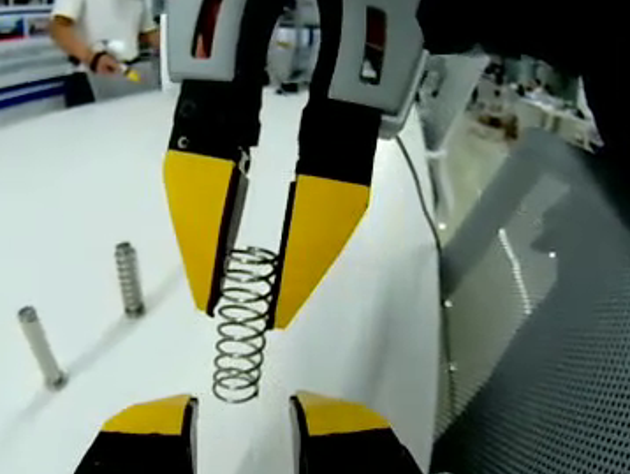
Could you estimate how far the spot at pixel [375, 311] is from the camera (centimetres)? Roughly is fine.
Roughly 30 cm.
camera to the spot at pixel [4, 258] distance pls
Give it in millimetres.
Roughly 277 mm.
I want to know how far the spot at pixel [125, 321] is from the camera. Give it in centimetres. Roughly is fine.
Roughly 24 cm.
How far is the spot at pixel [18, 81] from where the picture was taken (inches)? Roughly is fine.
Roughly 66 in.
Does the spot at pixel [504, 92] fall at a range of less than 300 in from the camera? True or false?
True.
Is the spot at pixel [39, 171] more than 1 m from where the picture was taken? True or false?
False.
